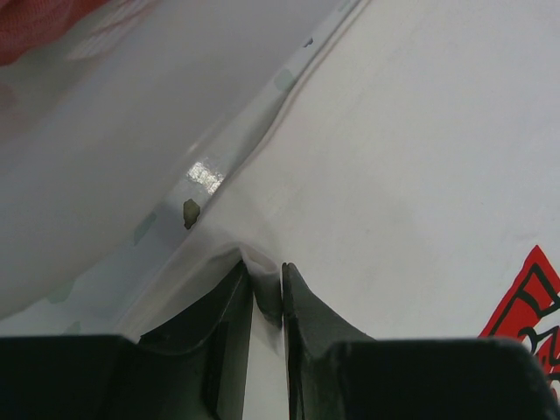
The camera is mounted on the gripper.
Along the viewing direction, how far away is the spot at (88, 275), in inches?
5.1
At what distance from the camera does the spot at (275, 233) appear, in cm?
16.0
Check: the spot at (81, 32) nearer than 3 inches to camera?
no
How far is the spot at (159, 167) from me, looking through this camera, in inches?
5.2
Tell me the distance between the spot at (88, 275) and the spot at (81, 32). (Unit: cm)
8.6
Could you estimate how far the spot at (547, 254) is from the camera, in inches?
10.5
